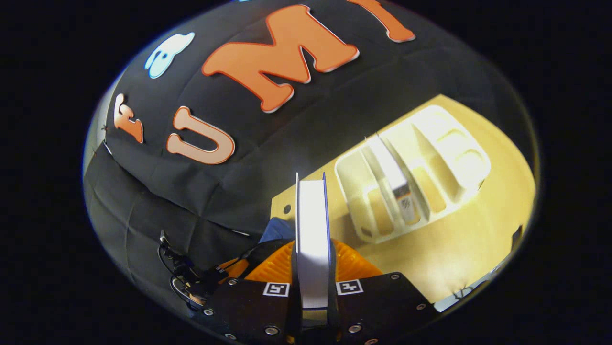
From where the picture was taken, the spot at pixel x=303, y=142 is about 55 centimeters away.
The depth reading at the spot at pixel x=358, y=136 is 57 centimeters.
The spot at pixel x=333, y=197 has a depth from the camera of 58 centimeters.
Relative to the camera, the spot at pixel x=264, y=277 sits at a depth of 7 centimeters.
